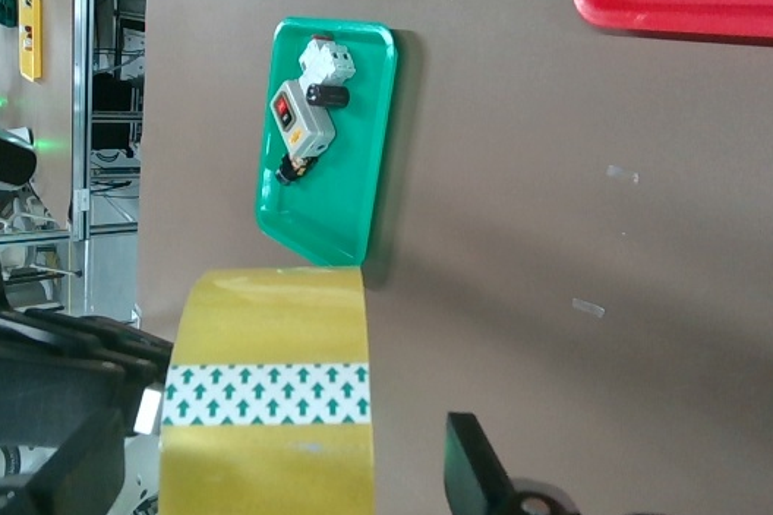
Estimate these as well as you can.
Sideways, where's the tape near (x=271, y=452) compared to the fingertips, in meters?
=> left: 0.002
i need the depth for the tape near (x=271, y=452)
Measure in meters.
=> 0.129
